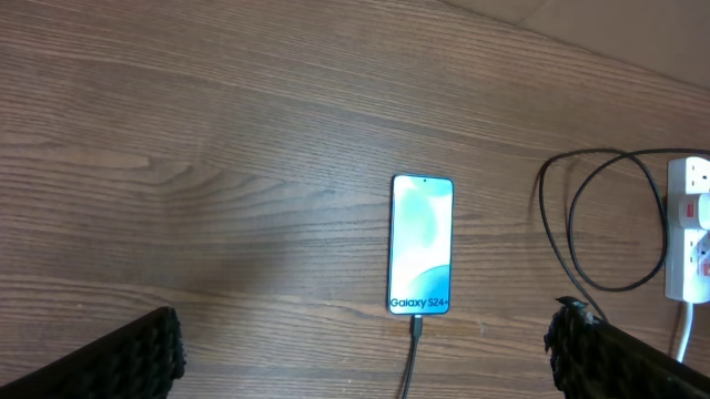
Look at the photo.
Q: Should the TCP slide left or right to align with the phone located at (423, 193)?
A: right
Q: Please report the distance between the lens and the phone located at (423, 193). (in centimeters) A rough figure will do. Leave out the unit.
A: 42
